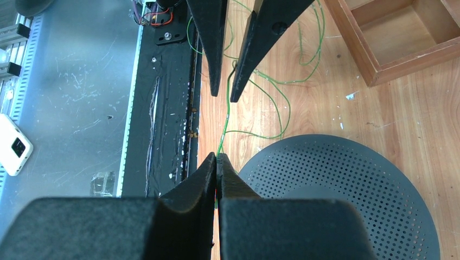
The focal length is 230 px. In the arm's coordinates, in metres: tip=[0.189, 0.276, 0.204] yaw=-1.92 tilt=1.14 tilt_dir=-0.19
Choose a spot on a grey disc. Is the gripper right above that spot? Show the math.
Grey disc: pixel (313, 166)
Where the gripper would land: (259, 171)
Error right in the image ≈ 0.058 m
Error up in the image ≈ 0.003 m
Image right, in the arm's axes = (cos(yaw), sin(yaw)) = (cos(-1.92), sin(-1.92)) = (-0.342, -0.940)
Image up, in the arm's axes = (-sin(yaw), cos(yaw)) = (0.940, -0.342)
Move = error right · image right + error up · image up = 0.058 · (-0.342, -0.940) + 0.003 · (0.940, -0.342) = (-0.017, -0.056) m
Target = tip + move = (0.189, 0.276) + (-0.017, -0.056) = (0.172, 0.220) m
Length of the move = √((-0.017)² + (-0.056)²) = 0.059 m
Lined up (within 0.02 m)? 0.059 ≥ 0.02, so no
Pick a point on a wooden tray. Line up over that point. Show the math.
Wooden tray: pixel (400, 32)
Where the gripper would land: (259, 171)
Error right in the image ≈ 0.181 m
Error up in the image ≈ 0.178 m
Image right, in the arm's axes = (cos(yaw), sin(yaw)) = (cos(-1.92), sin(-1.92)) = (-0.342, -0.940)
Image up, in the arm's axes = (-sin(yaw), cos(yaw)) = (0.940, -0.342)
Move = error right · image right + error up · image up = 0.181 · (-0.342, -0.940) + 0.178 · (0.940, -0.342) = (0.105, -0.231) m
Target = tip + move = (0.189, 0.276) + (0.105, -0.231) = (0.294, 0.045) m
Length of the move = √(0.105² + (-0.231)²) = 0.254 m
Lined up before moving (within 0.02 m)? 0.254 ≥ 0.02, so no
